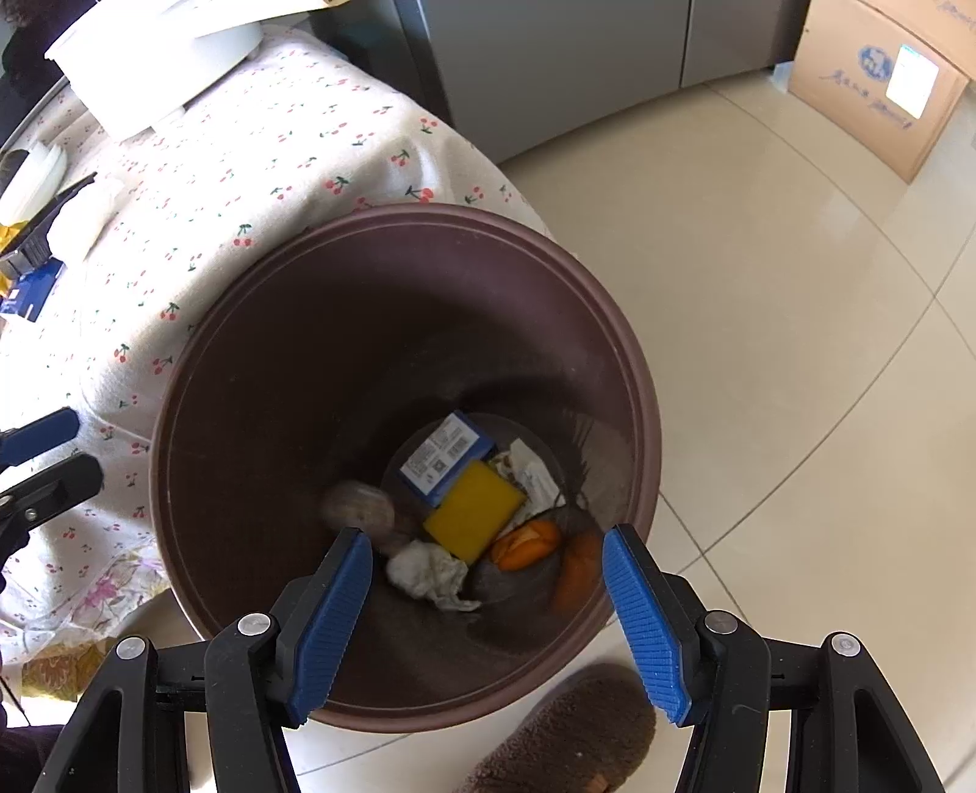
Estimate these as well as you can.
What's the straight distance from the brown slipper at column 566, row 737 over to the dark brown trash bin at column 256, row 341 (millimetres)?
approx. 384 mm
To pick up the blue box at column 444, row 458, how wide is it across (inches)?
approx. 1.9 in
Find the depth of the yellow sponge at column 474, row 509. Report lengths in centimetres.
approx. 36.7 cm
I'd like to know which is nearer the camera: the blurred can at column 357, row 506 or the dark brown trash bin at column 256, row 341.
the dark brown trash bin
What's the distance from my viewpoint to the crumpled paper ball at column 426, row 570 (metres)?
approx. 0.325 m
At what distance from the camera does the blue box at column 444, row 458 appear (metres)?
approx. 0.390 m
